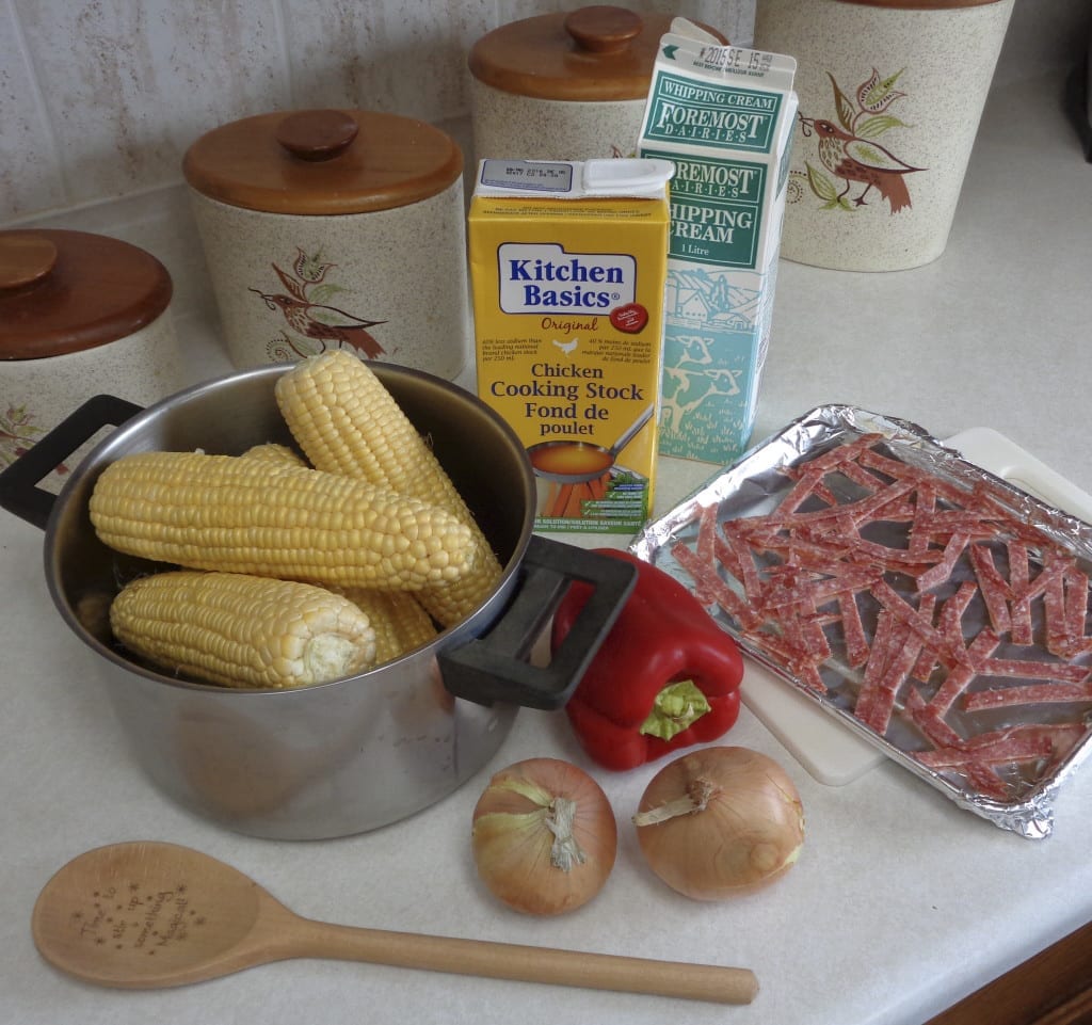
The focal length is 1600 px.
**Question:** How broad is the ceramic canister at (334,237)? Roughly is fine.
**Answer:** 156 millimetres or so.

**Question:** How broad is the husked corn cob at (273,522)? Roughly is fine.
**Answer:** 50 millimetres or so.

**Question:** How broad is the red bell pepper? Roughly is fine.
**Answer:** 89 millimetres or so.

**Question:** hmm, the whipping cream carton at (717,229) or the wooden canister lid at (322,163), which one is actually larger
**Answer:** The whipping cream carton, in real size.

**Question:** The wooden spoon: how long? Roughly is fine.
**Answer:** Roughly 305 millimetres.

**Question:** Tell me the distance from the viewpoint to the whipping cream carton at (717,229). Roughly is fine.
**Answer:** Maybe 818 millimetres.

